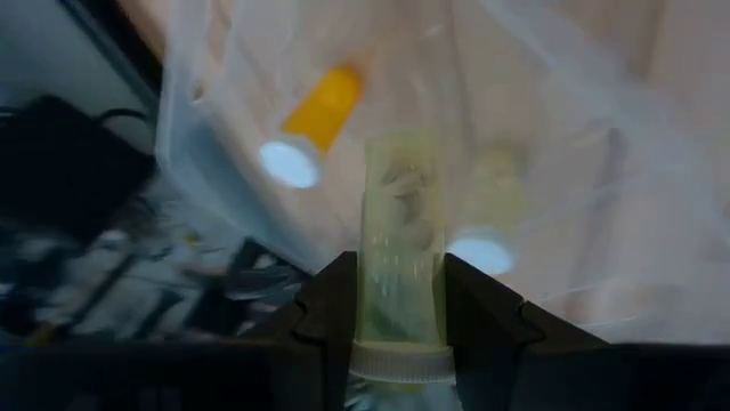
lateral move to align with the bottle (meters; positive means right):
-0.002
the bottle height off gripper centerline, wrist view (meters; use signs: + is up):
0.008
